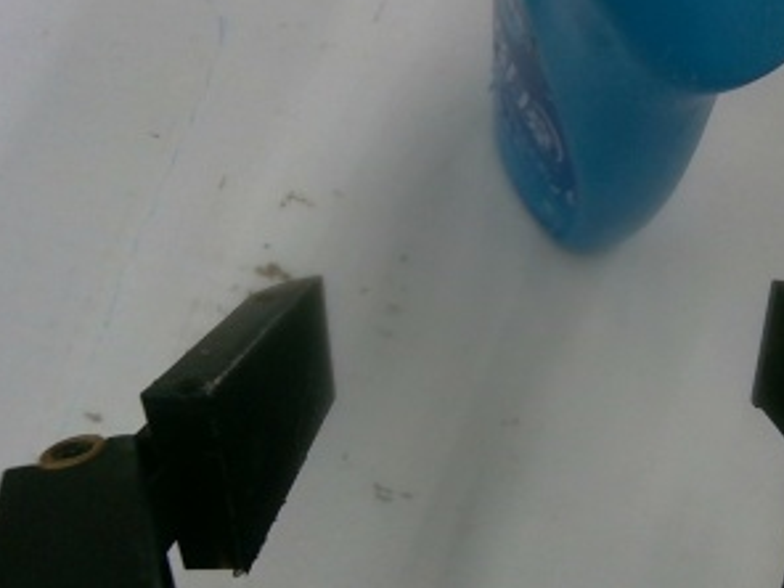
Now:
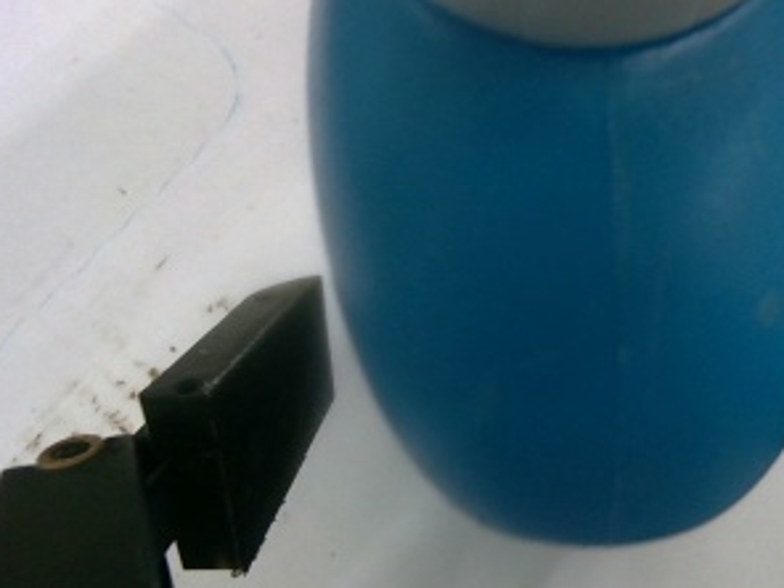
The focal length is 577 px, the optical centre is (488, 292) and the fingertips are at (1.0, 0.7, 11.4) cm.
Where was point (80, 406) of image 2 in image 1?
[210, 317]
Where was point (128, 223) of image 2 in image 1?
[175, 160]
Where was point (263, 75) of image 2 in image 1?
out of view
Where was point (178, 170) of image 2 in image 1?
[198, 101]
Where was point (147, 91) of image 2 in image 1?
[132, 41]
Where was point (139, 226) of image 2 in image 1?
[186, 159]
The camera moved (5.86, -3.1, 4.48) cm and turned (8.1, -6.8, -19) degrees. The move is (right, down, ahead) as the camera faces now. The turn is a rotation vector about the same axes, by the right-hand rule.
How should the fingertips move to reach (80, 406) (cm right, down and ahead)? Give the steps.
In image 1: (210, 317)
Lens distortion: small
Without the rotation = (210, 317) rotated by (-8.1, 6.8, 19) degrees = (282, 317)
Shift in x = 282 - 80 = 202 px
Pixels from centre = 282 - 488 = -206 px
Depth = (focal length * move right - pixels from centre * move ahead) / shift = (577 * 5.86 - (-206) * 4.48) / 202 = (3381.22 - (-922.88)) / 202 = 4304.1 / 202 = 21.3 cm
Right of the camera ~ -15.2 cm
Down from the camera ~ 4.3 cm
Offset = (right, down, depth) - fingertips = (-15.2, 4.3, 21.3) - (1.0, 0.7, 11.4) = (-16.2, 3.6, 9.9) cm
Between the fingers? no
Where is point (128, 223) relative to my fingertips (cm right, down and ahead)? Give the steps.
In image 1: (175, 160)
Lens distortion: small
Without the rotation = (175, 160) rotated by (-8.1, 6.8, 19) degrees = (307, 171)
Shift in x = 307 - 128 = 179 px
Pixels from centre = 307 - 488 = -181 px
Depth = (focal length * move right - pixels from centre * move ahead) / shift = (577 * 5.86 - (-181) * 4.48) / 179 = (3381.22 - (-810.88)) / 179 = 4192.1 / 179 = 23.4 cm
Right of the camera = (x - centre x) * depth / focal length = (128 - 488) * 23.4 / 577 = -14.6 cm
Down from the camera = (y - centre y) * depth / focal length = (223 - 292) * 23.4 / 577 = -2.8 cm
Offset = (right, down, depth) - fingertips = (-14.6, -2.8, 23.4) - (1.0, 0.7, 11.4) = (-15.6, -3.5, 12.0) cm
Between the fingers? no
